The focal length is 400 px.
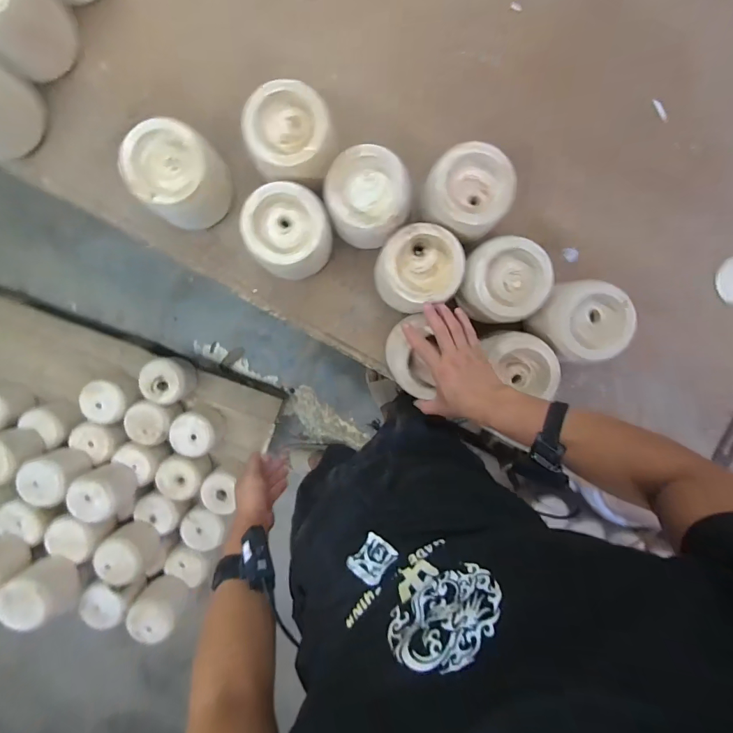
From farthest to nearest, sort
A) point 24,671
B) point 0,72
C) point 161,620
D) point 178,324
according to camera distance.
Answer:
point 24,671 > point 178,324 > point 161,620 > point 0,72

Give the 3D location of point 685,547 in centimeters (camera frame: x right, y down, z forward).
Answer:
(22.6, 12.8, 28.1)

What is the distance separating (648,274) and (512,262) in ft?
0.897

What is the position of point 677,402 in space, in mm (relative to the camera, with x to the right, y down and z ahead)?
(555, 64, 709)

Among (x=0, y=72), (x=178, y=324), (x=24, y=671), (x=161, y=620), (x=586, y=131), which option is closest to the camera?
(x=0, y=72)

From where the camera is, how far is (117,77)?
663 millimetres

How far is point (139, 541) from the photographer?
113.9 cm

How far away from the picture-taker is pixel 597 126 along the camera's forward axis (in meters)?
0.683

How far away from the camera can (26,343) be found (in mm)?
1184

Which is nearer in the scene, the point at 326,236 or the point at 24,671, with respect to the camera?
the point at 326,236

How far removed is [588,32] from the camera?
2.134ft

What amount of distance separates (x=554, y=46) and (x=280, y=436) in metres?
1.198

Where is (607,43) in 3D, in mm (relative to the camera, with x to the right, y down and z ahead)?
(387, -518, 636)

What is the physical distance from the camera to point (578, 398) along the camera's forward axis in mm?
723

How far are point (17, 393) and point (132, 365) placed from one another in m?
0.313

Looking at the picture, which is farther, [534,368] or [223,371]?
[223,371]

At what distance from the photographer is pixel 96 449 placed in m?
1.125

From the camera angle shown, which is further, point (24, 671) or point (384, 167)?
point (24, 671)

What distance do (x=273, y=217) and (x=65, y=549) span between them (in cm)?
102.9

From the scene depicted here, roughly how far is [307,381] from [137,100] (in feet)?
2.853

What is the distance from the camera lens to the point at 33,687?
1504 millimetres

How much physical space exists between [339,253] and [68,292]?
111.1 centimetres

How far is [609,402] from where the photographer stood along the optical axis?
0.722 metres
